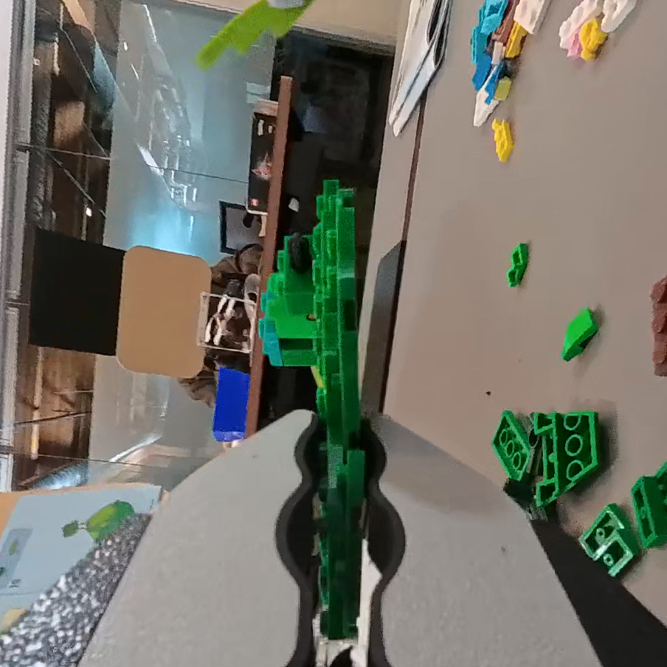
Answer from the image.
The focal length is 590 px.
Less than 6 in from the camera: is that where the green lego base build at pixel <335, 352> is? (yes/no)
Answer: Yes
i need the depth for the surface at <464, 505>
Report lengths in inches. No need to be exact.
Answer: 4 in
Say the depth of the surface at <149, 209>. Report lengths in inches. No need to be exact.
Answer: 157 in
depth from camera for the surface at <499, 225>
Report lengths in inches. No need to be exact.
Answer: 11 in
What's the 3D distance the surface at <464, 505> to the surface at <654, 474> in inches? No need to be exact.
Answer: 3 in
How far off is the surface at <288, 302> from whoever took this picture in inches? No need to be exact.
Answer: 5 in
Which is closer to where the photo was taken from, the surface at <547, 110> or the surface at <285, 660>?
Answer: The surface at <285, 660>
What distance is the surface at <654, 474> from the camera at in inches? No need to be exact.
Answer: 6 in
